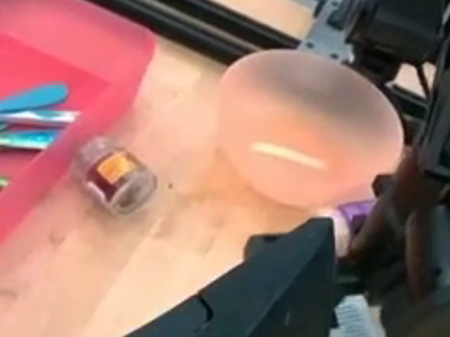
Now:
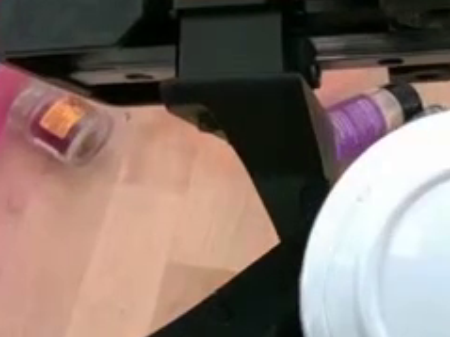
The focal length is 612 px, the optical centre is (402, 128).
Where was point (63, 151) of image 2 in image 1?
[109, 197]
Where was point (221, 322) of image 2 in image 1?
on the gripper
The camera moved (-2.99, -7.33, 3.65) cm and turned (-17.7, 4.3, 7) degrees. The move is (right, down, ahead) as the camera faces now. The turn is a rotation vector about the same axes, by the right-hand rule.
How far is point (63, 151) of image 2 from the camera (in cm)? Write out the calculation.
Match in image 1: (109, 197)
Lens distortion: small
Corrected for the turn = (109, 197) rotated by (17.7, -4.3, -7) degrees = (48, 46)
Shift in y = 46 - 151 = -105 px
Pixels from centre = 46 - 128 = -82 px
Depth = (focal length × move down - pixels from centre × move ahead) / shift = (612 × (-7.33) - (-82) × 3.65) / (-105) = (-4485.96 - (-299.3)) / (-105) = -4186.66 / (-105) = 39.9 cm
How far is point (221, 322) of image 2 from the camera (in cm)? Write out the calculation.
Match in image 1: it moves with the camera, so can't triangulate
Depth by eye ≈ 6.8 cm
